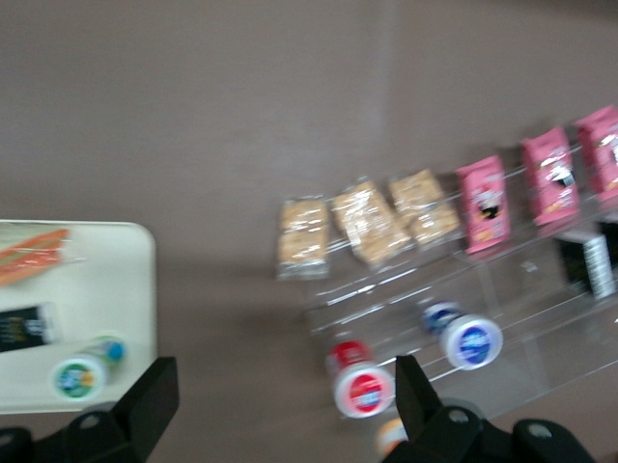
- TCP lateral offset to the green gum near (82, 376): left 0.268 metres
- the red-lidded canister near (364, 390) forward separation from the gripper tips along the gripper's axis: 0.218 metres
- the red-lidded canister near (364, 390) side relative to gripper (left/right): right
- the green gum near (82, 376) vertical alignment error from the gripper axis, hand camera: down 0.155 metres
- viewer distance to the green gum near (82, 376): 0.441 metres
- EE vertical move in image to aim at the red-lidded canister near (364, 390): down
